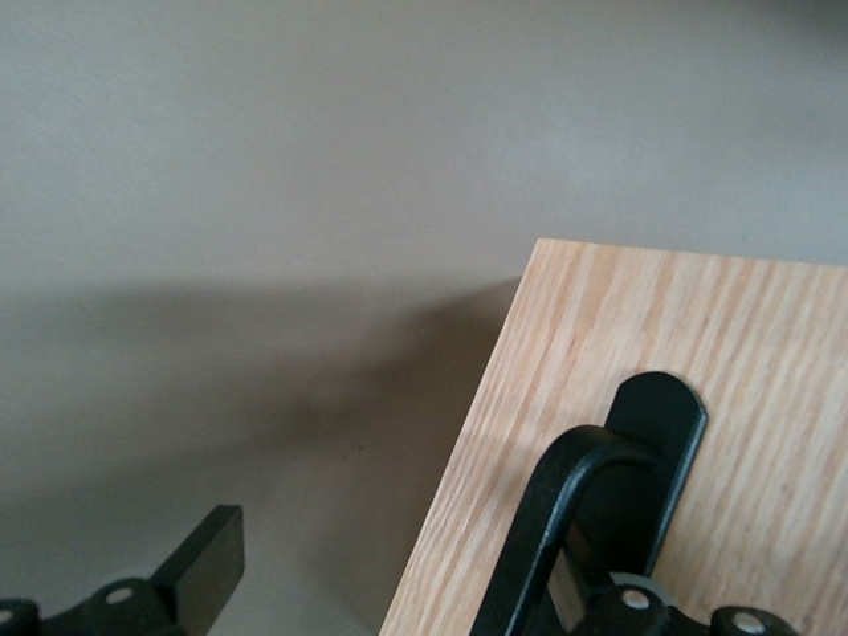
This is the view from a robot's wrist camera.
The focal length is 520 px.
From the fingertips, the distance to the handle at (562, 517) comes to 6 centimeters.
